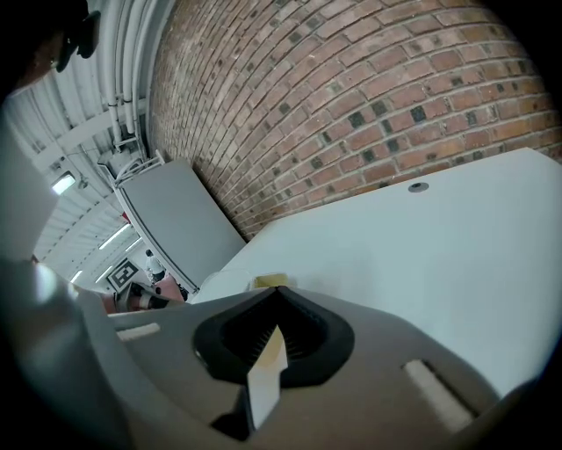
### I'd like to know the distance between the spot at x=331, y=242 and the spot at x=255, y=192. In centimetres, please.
55.4 cm.

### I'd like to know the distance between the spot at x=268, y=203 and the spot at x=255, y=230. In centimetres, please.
33.4 cm.

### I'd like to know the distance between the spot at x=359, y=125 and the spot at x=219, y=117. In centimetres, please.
65.6 cm.

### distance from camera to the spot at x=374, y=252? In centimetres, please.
22.0 cm.

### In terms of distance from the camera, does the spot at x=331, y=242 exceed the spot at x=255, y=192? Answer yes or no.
No.

